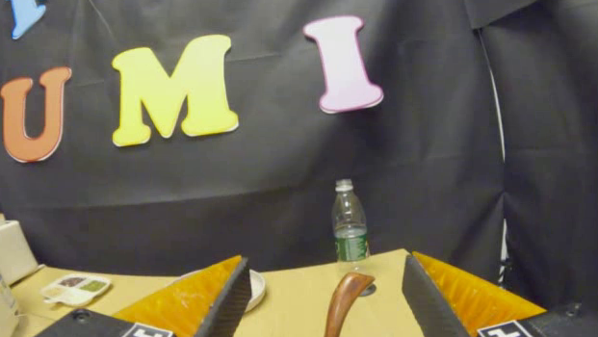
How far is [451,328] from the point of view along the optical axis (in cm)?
8.4

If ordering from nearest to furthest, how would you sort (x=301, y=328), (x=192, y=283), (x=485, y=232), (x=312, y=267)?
(x=192, y=283)
(x=301, y=328)
(x=312, y=267)
(x=485, y=232)

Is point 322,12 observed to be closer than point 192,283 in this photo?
No

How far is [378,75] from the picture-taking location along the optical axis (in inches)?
29.77

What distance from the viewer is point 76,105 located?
2.289 feet

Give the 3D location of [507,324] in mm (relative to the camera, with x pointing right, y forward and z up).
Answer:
(65, 71, -60)

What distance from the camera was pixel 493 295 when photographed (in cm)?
9.9

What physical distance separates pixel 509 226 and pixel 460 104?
459 mm

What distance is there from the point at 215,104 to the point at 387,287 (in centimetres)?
62.0

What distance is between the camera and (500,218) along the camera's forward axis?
81.3cm

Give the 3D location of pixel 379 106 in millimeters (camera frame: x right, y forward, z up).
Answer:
(208, 766, 180)

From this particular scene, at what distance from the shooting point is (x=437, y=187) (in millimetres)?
783

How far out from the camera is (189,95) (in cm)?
75.2

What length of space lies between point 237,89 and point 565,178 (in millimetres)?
883

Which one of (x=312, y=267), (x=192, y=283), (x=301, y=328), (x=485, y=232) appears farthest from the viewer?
(x=485, y=232)

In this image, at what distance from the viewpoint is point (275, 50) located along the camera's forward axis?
0.757 meters

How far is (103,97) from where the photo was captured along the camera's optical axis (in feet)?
2.366

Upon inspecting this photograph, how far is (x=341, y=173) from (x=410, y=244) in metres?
0.300

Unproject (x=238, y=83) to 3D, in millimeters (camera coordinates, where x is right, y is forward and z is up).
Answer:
(-158, 757, 244)

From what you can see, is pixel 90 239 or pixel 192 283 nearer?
pixel 192 283

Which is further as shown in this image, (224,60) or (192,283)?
(224,60)

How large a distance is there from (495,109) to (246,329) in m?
0.898

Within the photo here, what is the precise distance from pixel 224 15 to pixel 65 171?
2.219ft
